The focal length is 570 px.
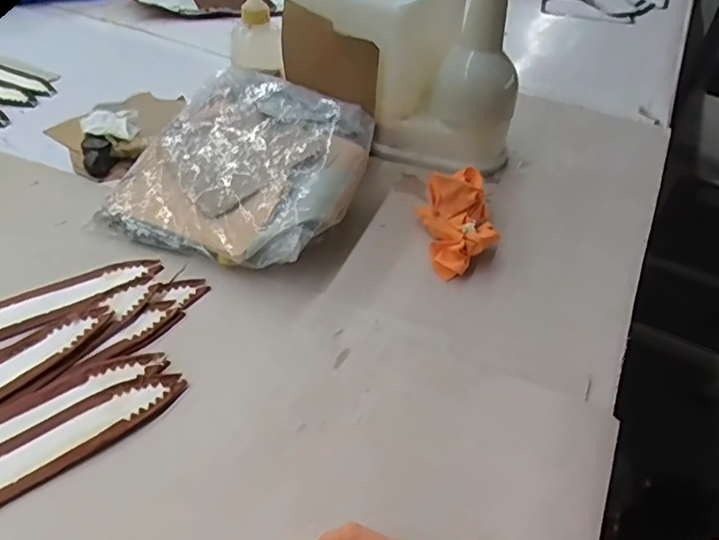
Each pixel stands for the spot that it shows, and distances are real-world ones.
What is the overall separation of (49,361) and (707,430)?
1.37m

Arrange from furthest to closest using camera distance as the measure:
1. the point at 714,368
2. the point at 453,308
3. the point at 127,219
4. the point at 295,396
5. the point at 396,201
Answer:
the point at 714,368
the point at 396,201
the point at 127,219
the point at 453,308
the point at 295,396

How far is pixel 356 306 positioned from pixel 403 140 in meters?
0.24

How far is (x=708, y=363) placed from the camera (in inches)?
49.66

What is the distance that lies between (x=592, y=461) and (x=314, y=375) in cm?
19.3

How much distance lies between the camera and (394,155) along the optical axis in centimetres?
63.4

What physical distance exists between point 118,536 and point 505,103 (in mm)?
501

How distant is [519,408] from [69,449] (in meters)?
0.29

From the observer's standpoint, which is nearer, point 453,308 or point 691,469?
point 453,308

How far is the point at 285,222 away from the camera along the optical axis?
475mm

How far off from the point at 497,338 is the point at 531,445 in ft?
0.30

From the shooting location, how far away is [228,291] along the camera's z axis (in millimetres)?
481

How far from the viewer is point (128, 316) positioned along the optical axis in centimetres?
44.4

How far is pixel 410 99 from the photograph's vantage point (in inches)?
24.03

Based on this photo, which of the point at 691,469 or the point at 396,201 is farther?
the point at 691,469

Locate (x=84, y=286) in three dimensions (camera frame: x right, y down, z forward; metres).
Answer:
(-0.226, 0.013, 0.479)

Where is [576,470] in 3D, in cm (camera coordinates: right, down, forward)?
(13.6, 12.5, 35.7)

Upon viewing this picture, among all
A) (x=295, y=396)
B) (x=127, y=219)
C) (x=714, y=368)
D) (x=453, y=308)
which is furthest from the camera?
(x=714, y=368)

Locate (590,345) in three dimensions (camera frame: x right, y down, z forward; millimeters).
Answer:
(182, 59, 448)

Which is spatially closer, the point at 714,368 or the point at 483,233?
the point at 483,233

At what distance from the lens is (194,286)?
480 mm

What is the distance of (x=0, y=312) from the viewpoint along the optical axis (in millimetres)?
454

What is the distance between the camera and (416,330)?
448mm
